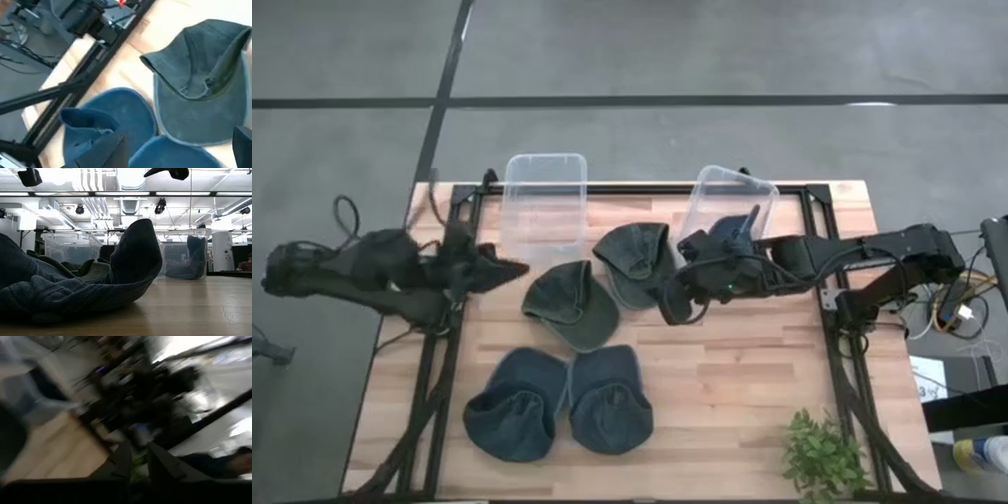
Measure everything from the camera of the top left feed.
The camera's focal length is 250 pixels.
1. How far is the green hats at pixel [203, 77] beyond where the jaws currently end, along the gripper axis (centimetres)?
32.6 cm more.
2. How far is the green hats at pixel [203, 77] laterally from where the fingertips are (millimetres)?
That's 60 mm right.
